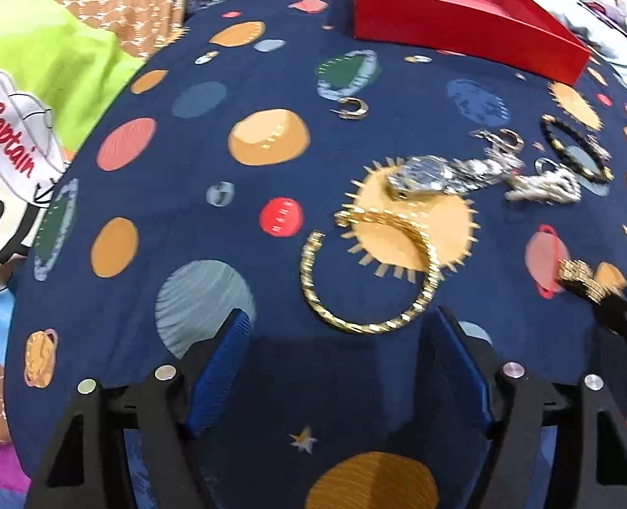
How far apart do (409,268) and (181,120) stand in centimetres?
17.0

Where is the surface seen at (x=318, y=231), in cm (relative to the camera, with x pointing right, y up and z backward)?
(0.2, 1.1, -14.0)

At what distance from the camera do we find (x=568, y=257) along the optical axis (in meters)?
0.128

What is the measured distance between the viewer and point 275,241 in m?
0.139

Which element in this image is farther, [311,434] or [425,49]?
[425,49]

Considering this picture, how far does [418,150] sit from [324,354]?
0.121 meters

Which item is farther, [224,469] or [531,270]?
[531,270]

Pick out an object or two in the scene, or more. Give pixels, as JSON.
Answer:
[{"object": "gold bangle", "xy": [372, 274]}]

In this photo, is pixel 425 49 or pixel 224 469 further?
pixel 425 49

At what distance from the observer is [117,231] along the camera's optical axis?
145 mm

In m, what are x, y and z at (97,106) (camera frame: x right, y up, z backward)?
(-0.237, 0.150, -0.234)

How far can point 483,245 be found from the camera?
0.134 metres

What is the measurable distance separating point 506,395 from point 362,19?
0.261 meters

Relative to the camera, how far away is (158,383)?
0.070 meters

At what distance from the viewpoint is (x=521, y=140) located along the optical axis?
16.1cm

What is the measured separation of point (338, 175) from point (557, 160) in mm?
162

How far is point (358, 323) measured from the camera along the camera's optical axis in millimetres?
123

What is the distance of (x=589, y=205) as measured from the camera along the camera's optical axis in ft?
0.457
